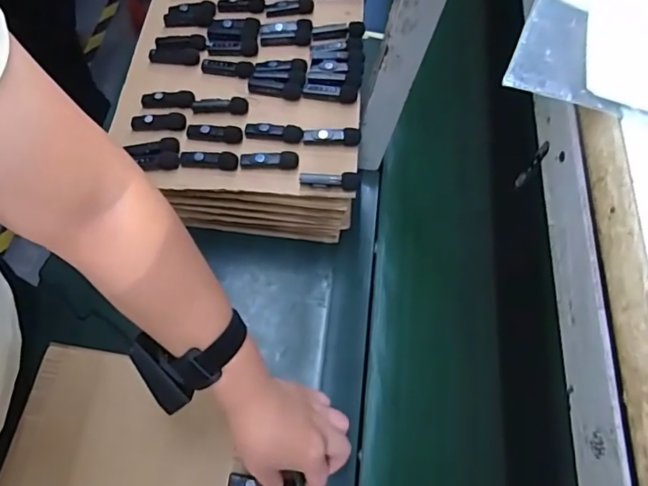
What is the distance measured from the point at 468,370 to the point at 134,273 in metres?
0.569

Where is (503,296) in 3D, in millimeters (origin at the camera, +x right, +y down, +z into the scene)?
(254, 74, 752)

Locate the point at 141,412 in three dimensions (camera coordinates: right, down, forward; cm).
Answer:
(-19.4, 17.9, 52.9)

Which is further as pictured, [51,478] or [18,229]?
[51,478]

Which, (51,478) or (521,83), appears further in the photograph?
(51,478)

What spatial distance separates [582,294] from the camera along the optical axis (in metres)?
0.190

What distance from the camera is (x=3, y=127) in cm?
24.8

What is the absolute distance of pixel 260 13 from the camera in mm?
646

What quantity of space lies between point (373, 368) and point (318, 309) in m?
0.094

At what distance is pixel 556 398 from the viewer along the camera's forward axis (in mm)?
741

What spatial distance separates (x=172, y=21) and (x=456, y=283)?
0.549 metres

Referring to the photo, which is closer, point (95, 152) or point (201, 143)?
point (95, 152)

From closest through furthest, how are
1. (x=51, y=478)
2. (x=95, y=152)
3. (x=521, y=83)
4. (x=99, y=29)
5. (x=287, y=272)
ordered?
(x=521, y=83), (x=95, y=152), (x=51, y=478), (x=287, y=272), (x=99, y=29)

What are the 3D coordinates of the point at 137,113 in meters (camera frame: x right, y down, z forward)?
(-0.228, -0.159, 0.582)

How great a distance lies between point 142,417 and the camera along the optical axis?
1.730ft

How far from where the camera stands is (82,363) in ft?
1.772

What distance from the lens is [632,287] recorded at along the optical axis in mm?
163

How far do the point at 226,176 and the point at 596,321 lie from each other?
432 millimetres

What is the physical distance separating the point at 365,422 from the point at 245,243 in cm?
25.7

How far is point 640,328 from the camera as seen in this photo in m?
0.157

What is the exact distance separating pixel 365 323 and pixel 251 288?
5.68 inches

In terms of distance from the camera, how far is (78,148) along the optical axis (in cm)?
29.7

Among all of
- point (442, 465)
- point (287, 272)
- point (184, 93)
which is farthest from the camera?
point (442, 465)
